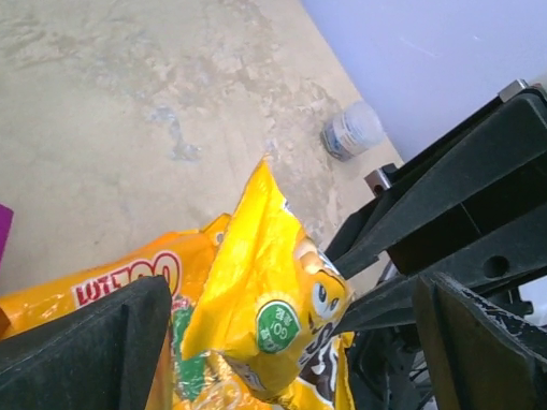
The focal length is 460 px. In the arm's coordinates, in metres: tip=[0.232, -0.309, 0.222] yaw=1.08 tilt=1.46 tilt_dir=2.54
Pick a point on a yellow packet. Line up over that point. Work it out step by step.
Yellow packet: pixel (274, 303)
Going straight down, the gripper lands at: (293, 284)
Error right in the picture ≈ -0.014 m
Error up in the picture ≈ -0.013 m
Picture right, in the arm's axes = (cos(yaw), sin(yaw)) = (cos(1.08), sin(1.08)) = (0.471, 0.882)
Picture up, in the arm's axes = (-sin(yaw), cos(yaw)) = (-0.882, 0.471)
Move = error right × picture right + error up × picture up = -0.014 × (0.471, 0.882) + (-0.013) × (-0.882, 0.471) = (0.005, -0.018) m
Goal = tip + move = (0.232, -0.309) + (0.005, -0.018) = (0.237, -0.327) m
Length of the move = √(0.005² + (-0.018)²) = 0.019 m
Lined up before the move (within 0.02 m)? 0.019 < 0.02, so yes
